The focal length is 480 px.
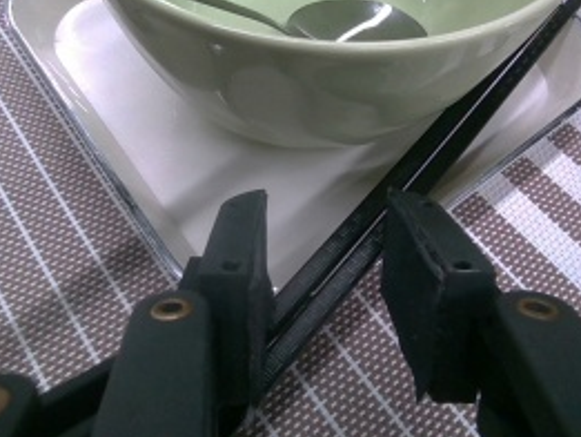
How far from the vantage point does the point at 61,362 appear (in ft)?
0.393

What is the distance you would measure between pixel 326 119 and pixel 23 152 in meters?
0.099

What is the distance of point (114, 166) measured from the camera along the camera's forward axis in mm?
145

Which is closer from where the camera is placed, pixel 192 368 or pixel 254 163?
pixel 192 368

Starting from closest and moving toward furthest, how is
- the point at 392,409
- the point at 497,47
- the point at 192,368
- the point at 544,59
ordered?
the point at 192,368
the point at 497,47
the point at 392,409
the point at 544,59

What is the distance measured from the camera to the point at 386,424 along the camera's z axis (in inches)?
4.62

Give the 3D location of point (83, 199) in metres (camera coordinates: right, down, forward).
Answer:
(-0.061, -0.006, 0.140)

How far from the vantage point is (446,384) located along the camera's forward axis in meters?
0.077

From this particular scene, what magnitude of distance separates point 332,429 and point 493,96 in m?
0.105

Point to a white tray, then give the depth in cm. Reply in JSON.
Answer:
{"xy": [145, 157], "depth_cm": 14.6}

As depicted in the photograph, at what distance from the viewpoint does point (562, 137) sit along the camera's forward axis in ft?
0.518

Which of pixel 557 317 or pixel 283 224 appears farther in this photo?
pixel 283 224

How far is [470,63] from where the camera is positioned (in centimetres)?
9.2

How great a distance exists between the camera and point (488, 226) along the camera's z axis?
142 millimetres

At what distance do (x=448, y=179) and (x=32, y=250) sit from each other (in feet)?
0.400

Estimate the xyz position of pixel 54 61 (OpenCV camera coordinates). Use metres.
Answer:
(-0.080, -0.053, 0.160)

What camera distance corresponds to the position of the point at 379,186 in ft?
0.427
